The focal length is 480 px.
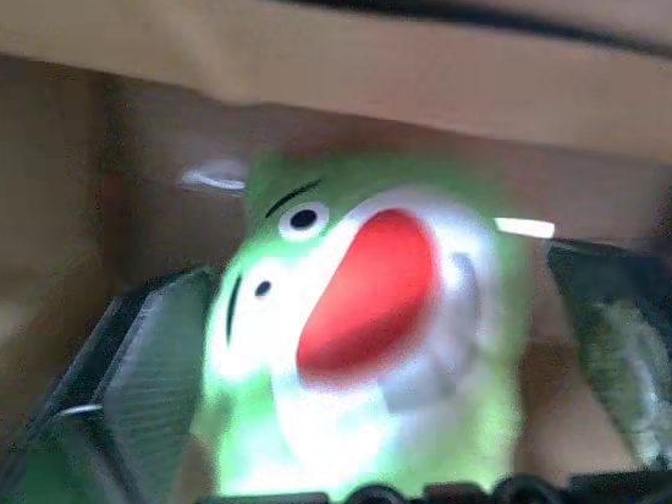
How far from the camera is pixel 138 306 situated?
80 millimetres

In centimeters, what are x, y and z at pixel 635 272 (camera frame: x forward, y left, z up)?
(8.1, -5.0, -0.3)

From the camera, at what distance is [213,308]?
0.10 meters

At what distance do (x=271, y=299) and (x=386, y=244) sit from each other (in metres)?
0.03

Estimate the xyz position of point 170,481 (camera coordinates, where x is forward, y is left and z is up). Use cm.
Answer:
(8.0, 2.7, -3.7)

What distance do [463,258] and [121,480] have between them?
76mm

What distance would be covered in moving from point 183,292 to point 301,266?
25mm

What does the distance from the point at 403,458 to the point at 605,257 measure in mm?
51

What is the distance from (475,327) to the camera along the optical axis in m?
0.10

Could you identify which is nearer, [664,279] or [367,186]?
[664,279]

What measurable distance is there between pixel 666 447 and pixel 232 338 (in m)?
0.08

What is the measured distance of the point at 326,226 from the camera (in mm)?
105

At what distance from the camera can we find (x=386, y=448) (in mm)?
89

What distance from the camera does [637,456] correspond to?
0.07 m

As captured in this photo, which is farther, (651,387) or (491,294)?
(491,294)

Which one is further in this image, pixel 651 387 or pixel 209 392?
pixel 209 392

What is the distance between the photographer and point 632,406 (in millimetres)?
75

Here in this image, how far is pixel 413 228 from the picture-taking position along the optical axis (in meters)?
0.10

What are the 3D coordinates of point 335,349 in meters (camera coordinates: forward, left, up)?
(0.094, 0.000, -0.018)

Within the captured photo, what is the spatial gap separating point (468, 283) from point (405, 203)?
0.02 metres

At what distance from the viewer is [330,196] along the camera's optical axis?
0.358 feet
